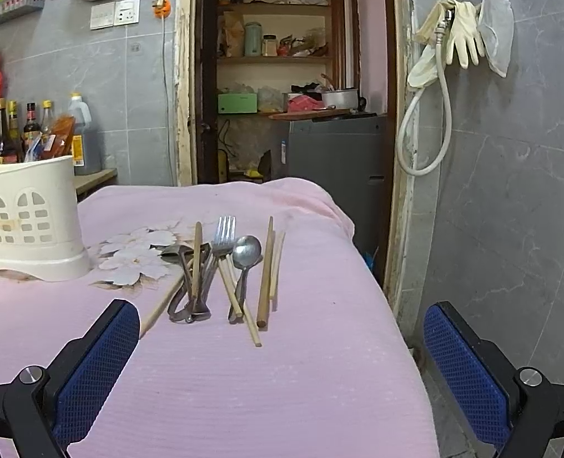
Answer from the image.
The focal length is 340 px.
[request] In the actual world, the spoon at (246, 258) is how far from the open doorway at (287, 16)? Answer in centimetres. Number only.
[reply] 226.9
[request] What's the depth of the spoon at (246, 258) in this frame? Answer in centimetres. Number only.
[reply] 36.2
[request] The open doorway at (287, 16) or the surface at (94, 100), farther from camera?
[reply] open doorway at (287, 16)
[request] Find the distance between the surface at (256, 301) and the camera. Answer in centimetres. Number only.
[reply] 30.1
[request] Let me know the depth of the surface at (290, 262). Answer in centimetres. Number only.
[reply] 36.9
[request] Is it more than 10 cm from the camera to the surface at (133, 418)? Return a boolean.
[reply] true
